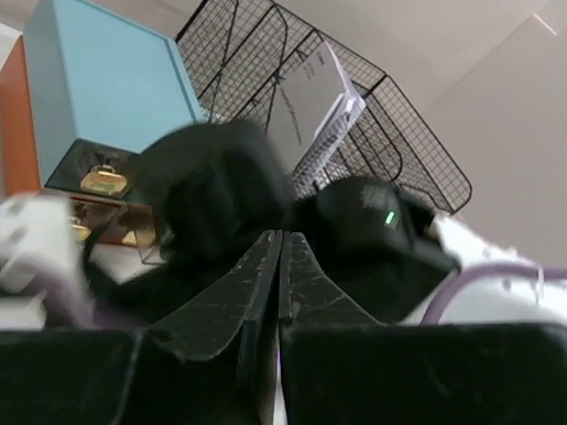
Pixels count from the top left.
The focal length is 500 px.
- In terms of distance to the camera, which is greater: the point at (x=19, y=243) or the point at (x=542, y=105)?
(A) the point at (x=19, y=243)
(B) the point at (x=542, y=105)
- B
- Does the point at (x=327, y=352) lie farther from the camera than the point at (x=374, y=278)?
(A) No
(B) Yes
- A
- How far does the point at (x=369, y=345) lie from the point of view of this shot?
(A) 18 millimetres
(B) 34 millimetres
- B
- Estimate, in the real 3D scene, the distance from the point at (x=414, y=317) to the point at (x=327, y=352).
(A) 505 millimetres
(B) 249 millimetres
(C) 355 millimetres
(D) 175 millimetres
- B
